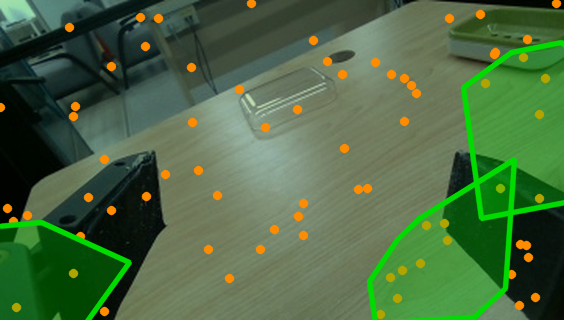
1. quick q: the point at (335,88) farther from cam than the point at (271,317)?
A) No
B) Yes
B)
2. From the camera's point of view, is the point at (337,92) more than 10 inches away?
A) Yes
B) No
A)
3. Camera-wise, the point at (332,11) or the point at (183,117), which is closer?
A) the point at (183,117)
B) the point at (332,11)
A)
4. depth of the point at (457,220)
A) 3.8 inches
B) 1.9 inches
A)
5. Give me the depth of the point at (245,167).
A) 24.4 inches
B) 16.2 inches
B)
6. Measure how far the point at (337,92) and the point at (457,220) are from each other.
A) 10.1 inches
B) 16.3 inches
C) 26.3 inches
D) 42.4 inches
B)
